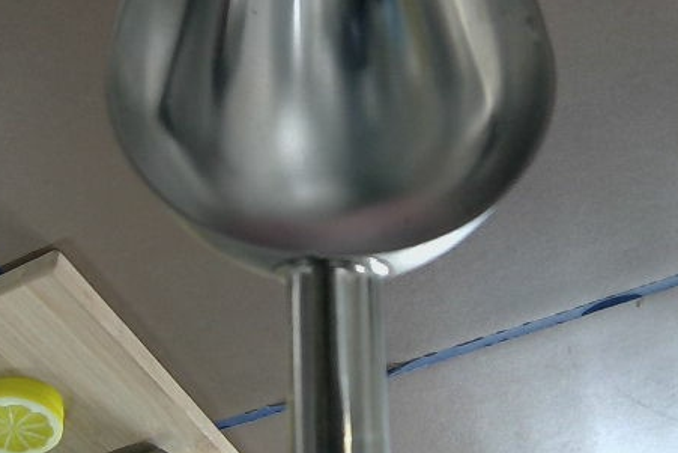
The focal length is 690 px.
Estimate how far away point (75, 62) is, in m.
0.328
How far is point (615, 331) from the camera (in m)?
0.480
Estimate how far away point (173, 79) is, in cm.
11.9
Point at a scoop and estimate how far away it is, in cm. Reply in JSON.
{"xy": [331, 80], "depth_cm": 11.5}
